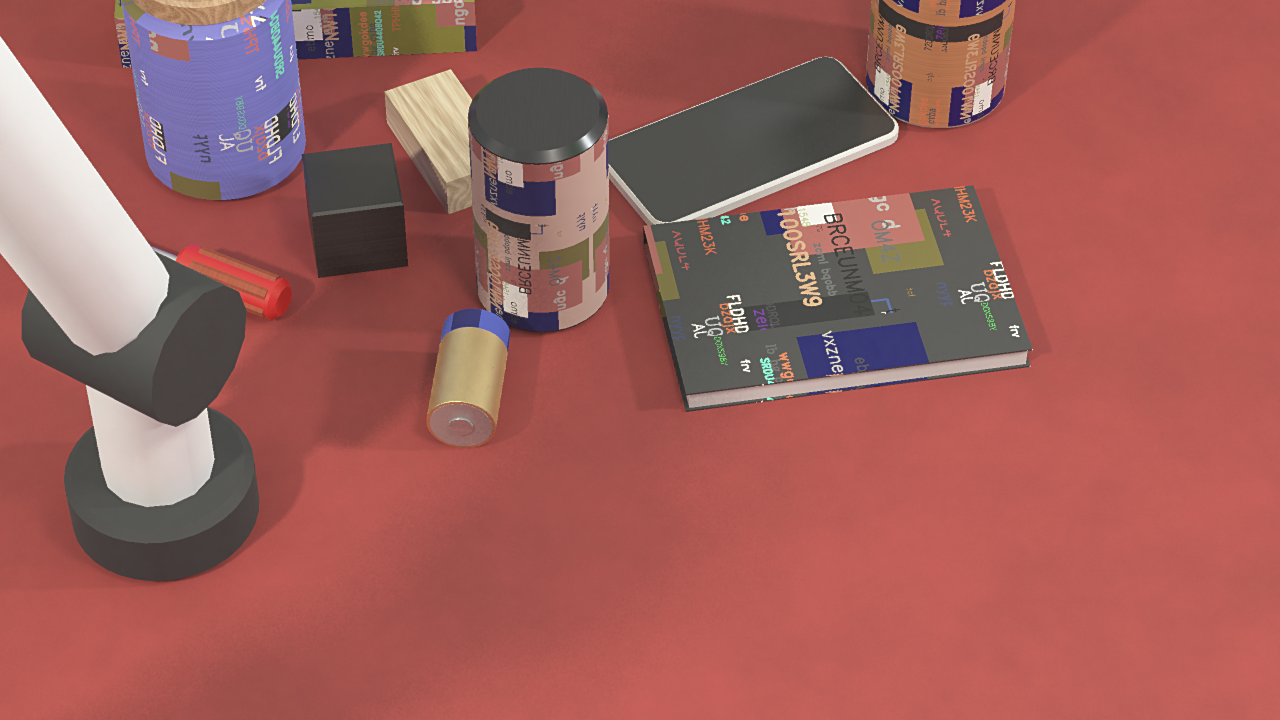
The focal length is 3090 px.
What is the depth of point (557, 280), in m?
1.489
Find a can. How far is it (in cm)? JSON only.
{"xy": [540, 198], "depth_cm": 144.8}
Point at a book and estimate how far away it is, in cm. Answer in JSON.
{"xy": [833, 298], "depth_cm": 151.9}
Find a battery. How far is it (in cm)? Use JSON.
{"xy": [468, 378], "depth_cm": 145.5}
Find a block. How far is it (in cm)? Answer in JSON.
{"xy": [355, 210], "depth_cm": 151.5}
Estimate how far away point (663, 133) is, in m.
1.606
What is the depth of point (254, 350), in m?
1.511
